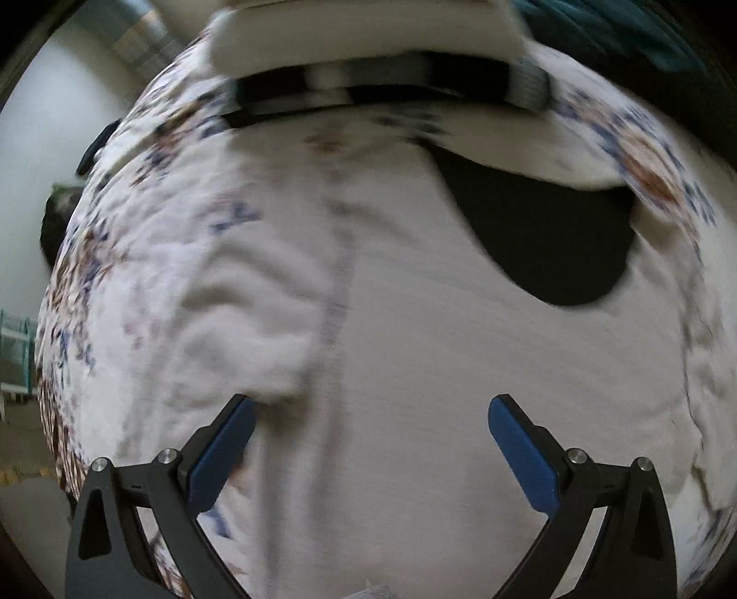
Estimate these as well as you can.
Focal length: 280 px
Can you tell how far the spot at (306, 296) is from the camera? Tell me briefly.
180 mm, roughly.
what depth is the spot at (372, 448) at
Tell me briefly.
Roughly 151 mm from the viewpoint.
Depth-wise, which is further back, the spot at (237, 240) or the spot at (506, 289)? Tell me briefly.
I think the spot at (237, 240).
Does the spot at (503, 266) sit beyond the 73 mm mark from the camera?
yes
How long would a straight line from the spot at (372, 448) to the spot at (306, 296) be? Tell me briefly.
About 105 mm, straight-line.
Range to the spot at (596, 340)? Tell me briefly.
About 138 mm.
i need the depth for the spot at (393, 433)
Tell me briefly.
Around 151 mm.
